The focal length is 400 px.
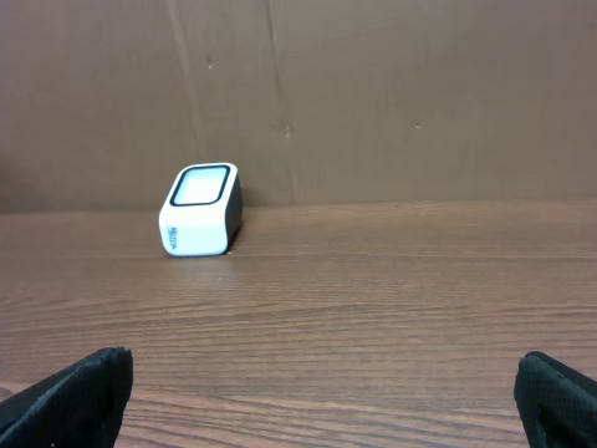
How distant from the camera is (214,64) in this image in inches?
23.00

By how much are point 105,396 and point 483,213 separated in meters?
0.549

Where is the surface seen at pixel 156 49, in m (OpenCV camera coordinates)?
(-0.205, -0.254, 0.596)

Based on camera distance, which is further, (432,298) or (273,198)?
(273,198)

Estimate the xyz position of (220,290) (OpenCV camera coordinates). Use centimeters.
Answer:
(-8.6, 7.5, 46.2)

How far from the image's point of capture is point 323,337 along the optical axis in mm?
370

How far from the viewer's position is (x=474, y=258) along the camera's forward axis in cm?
45.1

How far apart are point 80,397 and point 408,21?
1.784 ft

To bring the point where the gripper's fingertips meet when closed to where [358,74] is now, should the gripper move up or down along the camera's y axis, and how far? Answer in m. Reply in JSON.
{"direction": "up", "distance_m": 0.239}

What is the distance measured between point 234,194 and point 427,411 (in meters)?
0.375

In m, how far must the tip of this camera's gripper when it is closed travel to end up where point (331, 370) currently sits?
0.255

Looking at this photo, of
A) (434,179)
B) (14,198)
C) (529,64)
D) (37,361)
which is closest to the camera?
(37,361)

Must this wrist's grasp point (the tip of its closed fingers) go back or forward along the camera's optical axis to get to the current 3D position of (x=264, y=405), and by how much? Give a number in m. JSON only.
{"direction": "forward", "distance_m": 0.218}

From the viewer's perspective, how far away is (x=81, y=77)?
0.646m

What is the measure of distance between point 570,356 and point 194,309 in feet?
1.155

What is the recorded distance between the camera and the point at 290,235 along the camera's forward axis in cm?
55.9

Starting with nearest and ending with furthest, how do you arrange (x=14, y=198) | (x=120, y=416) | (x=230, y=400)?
(x=120, y=416) < (x=230, y=400) < (x=14, y=198)

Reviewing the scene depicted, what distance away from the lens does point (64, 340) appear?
1.374ft

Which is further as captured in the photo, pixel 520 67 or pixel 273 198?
pixel 273 198

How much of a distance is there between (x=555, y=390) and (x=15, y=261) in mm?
692

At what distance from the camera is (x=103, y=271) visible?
1.762ft

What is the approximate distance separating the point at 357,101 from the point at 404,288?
280mm

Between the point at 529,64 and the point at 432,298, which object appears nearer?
the point at 432,298

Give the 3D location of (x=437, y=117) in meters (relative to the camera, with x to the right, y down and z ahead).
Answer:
(0.192, -0.147, 0.545)

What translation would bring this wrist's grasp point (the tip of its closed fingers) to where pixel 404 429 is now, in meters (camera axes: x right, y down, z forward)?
(0.068, 0.108, 0.180)

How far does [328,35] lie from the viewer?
0.532 meters

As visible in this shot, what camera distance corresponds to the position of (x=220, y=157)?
0.648 meters
